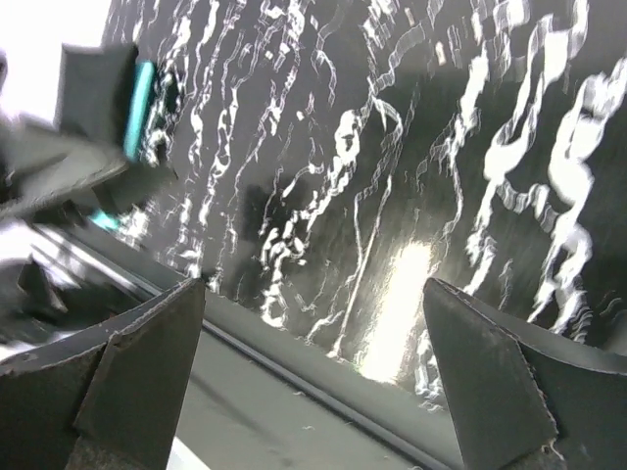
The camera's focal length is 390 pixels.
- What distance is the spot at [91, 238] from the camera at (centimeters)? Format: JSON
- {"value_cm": 57.7}
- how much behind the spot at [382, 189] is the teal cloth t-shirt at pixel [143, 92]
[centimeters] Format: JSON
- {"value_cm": 21.3}
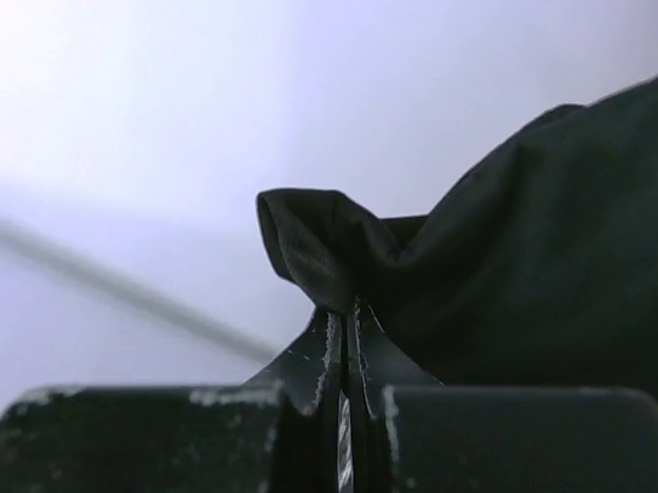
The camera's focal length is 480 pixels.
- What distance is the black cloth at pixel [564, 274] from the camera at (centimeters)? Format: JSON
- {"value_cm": 17.0}
